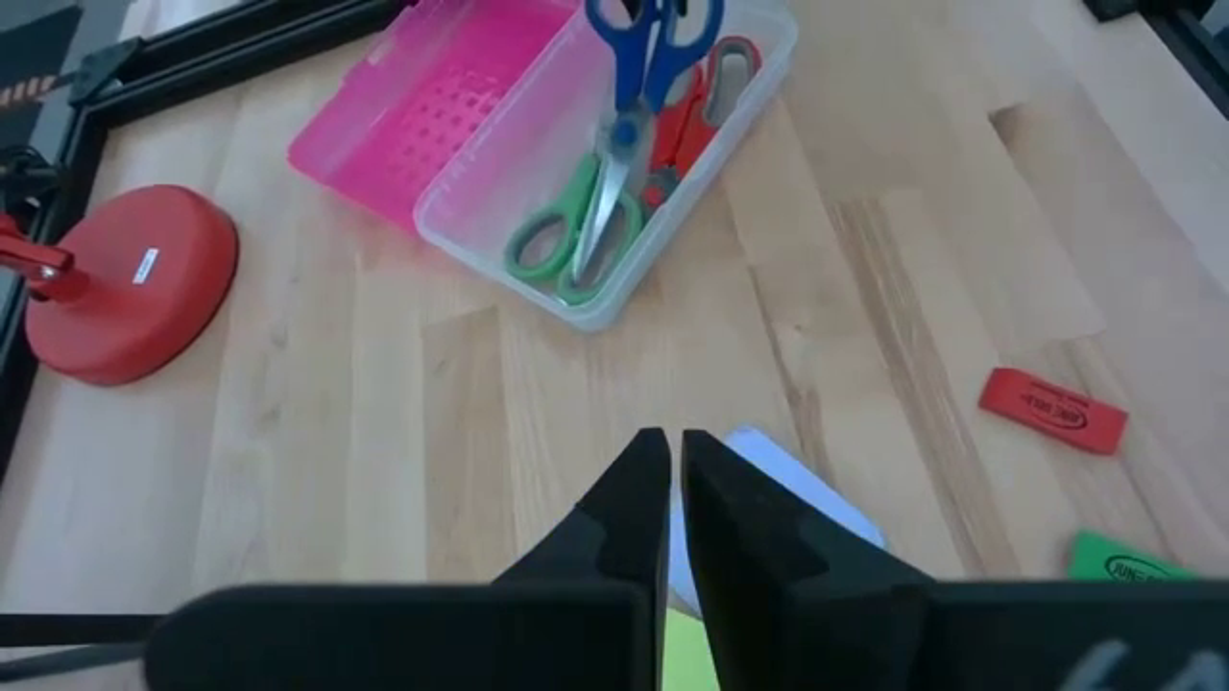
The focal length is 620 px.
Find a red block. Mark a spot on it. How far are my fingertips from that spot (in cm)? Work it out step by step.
Where the fingertips would meet: at (677, 460), depth: about 11.0 cm
Red block: at (1051, 407), depth: about 25.3 cm
Ahead = object depth - fingertip depth = 25.3 - 11.0 = 14.3 cm
Right of the fingertips: about 16.7 cm
Down from the fingertips: about 0.4 cm
Total distance = sqrt(ahead^2 + right^2 + down^2) = sqrt(14.3^2 + 16.7^2 + 0.4^2) = 22.0 cm
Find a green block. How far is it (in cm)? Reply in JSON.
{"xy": [1128, 559], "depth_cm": 22.6}
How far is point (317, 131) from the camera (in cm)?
41.1
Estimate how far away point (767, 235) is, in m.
0.327
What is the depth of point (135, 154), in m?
0.509
